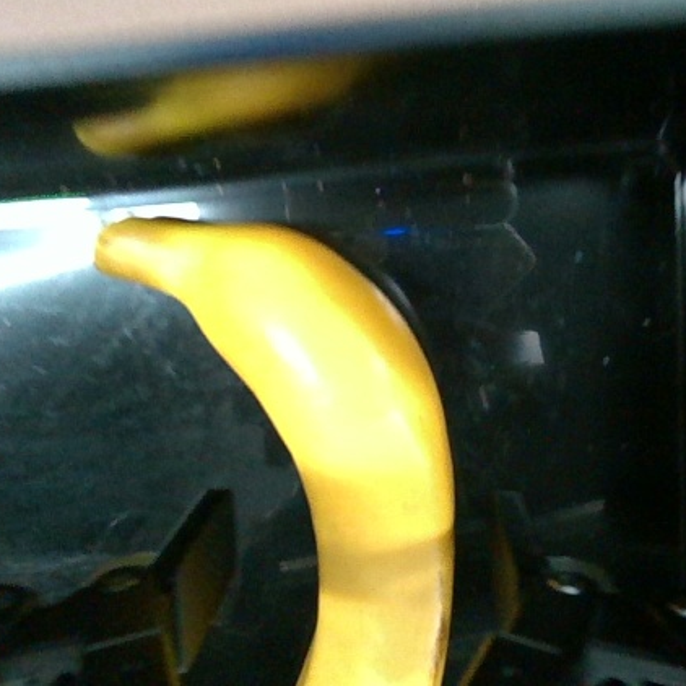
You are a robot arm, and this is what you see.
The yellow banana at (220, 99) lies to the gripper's left.
